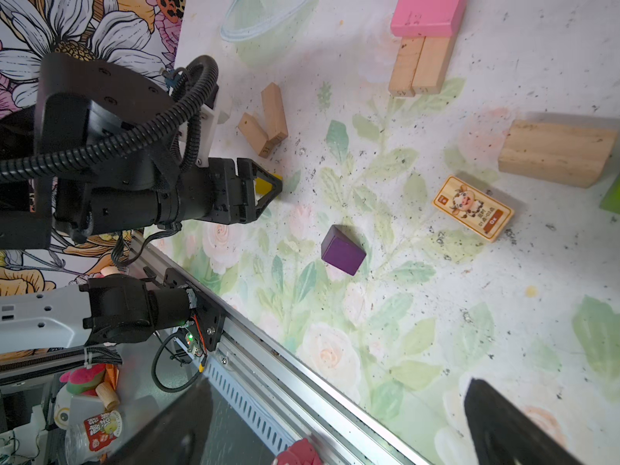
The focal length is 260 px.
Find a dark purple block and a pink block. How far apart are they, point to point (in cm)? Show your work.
Dark purple block: at (342, 252), depth ≈ 28.2 cm
Pink block: at (422, 18), depth ≈ 23.4 cm
Offset in the image plane ≈ 21.1 cm
Depth offset = 28.2 − 23.4 = 4.8 cm
Straight-line distance = √(offset in the image plane² + depth offset²) = √(21.1² + 4.8²) = 21.6 cm
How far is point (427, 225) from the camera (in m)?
0.253
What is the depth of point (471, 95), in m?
0.236
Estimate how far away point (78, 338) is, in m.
0.312
